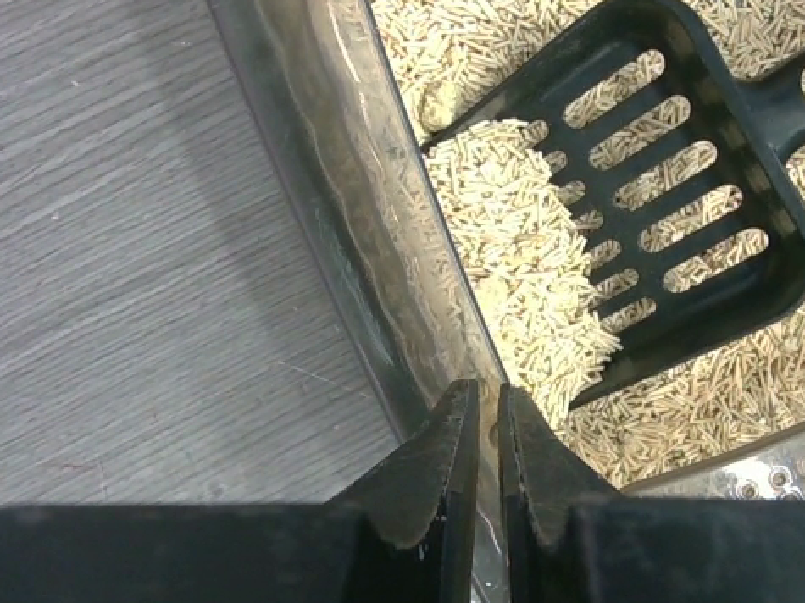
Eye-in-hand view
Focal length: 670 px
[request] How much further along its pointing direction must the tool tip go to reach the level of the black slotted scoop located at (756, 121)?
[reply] 7.4 centimetres
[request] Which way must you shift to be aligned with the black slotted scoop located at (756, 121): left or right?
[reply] right
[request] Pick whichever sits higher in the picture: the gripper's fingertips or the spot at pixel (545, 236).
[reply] the spot at pixel (545, 236)
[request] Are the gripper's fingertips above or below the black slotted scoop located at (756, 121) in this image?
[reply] below
